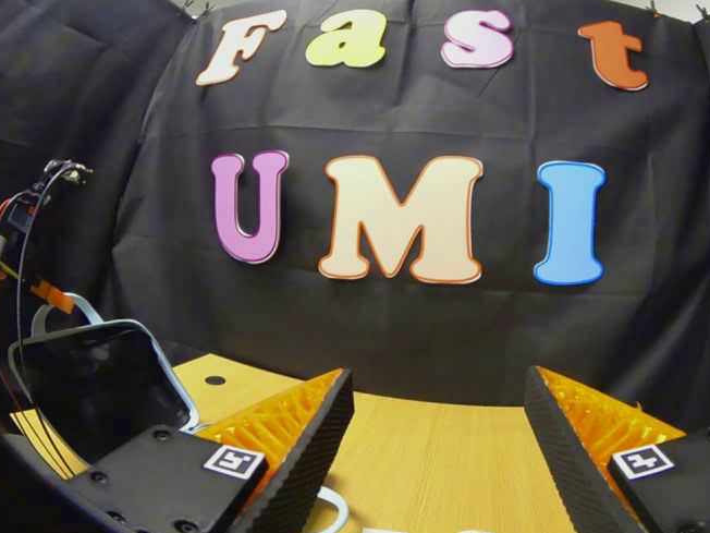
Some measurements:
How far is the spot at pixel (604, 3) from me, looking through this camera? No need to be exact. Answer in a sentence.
Its depth is about 62 centimetres.
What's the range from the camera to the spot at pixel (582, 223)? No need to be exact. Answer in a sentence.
The spot at pixel (582, 223) sits about 69 centimetres away.
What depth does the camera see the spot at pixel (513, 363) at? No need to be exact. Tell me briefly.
Roughly 77 centimetres from the viewpoint.
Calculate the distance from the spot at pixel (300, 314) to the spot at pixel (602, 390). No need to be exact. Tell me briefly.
Best guess: 84 centimetres.
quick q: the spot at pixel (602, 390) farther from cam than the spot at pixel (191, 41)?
no
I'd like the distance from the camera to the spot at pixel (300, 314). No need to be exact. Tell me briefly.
Somewhere near 92 centimetres.
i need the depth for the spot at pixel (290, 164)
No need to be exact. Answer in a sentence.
It's about 90 centimetres away.
